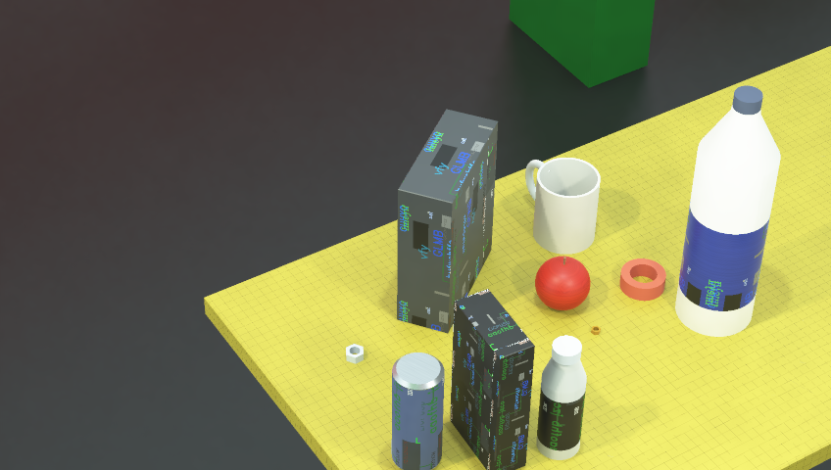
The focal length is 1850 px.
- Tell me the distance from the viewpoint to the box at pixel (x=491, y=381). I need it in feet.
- 6 ft
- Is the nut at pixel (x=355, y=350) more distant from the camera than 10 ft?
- no
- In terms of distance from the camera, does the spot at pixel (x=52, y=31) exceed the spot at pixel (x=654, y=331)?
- yes
